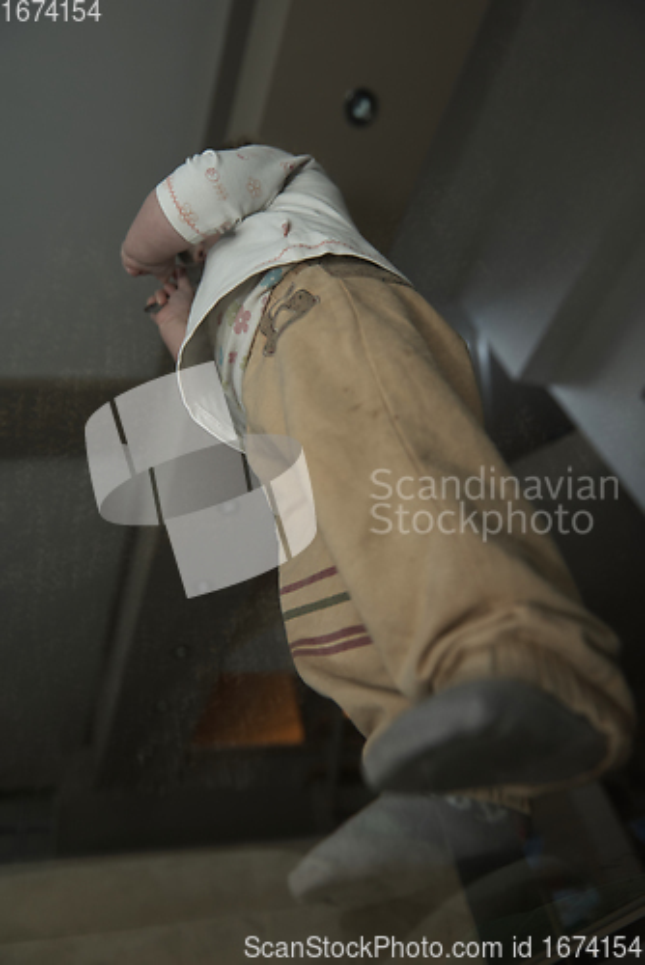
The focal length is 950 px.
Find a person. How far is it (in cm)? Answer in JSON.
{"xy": [389, 516], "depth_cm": 78.8}
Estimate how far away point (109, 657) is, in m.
0.961
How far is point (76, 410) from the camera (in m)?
1.076
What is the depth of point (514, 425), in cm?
112.2
